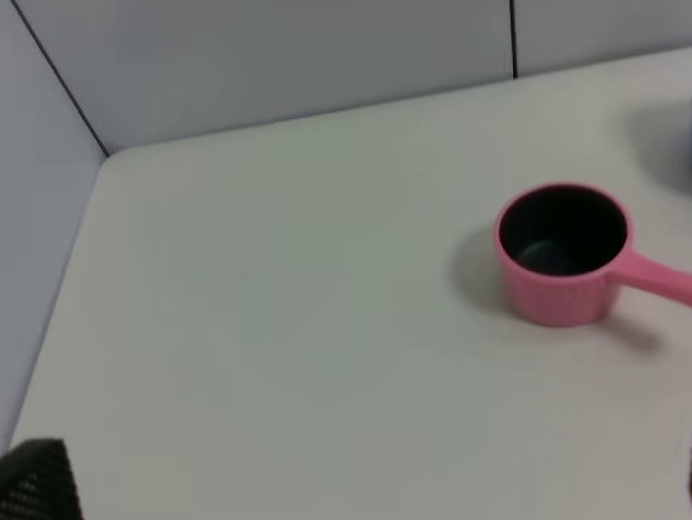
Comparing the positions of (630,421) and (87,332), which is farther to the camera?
(87,332)

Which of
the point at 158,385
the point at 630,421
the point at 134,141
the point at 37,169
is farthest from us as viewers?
the point at 134,141

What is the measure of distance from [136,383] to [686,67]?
52.8cm

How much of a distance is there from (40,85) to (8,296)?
198mm

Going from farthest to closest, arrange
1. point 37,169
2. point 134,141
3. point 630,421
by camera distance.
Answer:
point 134,141 → point 37,169 → point 630,421

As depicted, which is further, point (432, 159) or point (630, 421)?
point (432, 159)

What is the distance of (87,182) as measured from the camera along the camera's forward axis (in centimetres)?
72.6

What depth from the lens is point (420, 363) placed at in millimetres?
514

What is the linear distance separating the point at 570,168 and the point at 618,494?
0.896ft

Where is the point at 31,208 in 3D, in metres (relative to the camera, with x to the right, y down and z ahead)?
(-0.257, -0.042, 0.626)

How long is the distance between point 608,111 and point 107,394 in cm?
46.3

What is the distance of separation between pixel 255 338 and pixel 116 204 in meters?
0.226

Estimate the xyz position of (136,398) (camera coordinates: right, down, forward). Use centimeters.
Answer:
(-14.9, 9.9, 54.4)

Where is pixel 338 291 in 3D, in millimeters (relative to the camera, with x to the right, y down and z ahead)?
(-6, 24, 571)

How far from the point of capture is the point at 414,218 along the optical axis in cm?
60.7

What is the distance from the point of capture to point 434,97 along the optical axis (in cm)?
70.5

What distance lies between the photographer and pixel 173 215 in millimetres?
669

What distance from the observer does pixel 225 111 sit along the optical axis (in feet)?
2.372

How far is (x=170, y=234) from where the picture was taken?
0.653 meters

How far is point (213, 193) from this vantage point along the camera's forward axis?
678mm

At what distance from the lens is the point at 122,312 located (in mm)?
604

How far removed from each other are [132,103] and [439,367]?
15.79 inches

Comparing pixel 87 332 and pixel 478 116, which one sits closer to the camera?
pixel 87 332
